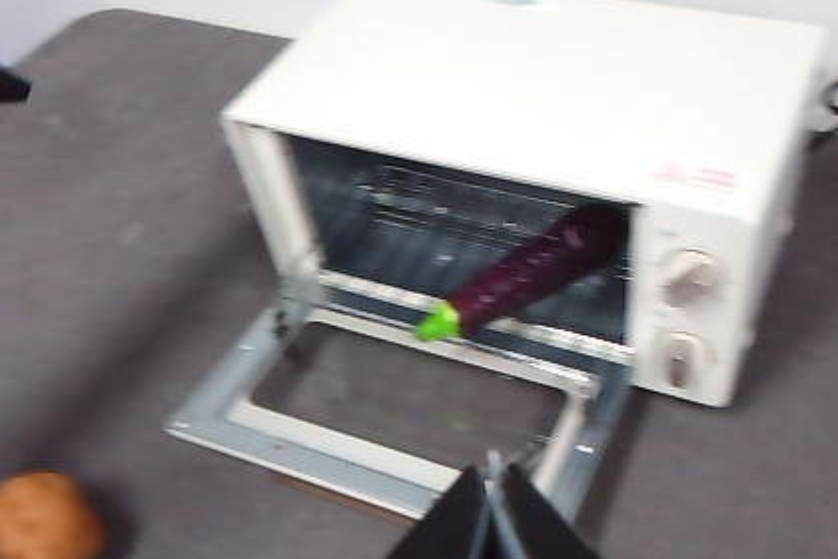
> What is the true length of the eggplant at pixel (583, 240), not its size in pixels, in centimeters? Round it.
15 centimeters
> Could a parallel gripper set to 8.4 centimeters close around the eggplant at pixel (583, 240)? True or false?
true
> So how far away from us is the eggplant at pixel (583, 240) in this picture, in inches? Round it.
24 inches
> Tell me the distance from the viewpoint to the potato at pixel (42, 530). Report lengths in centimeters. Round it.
57 centimeters
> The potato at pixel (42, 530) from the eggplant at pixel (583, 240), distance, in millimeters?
395 millimeters
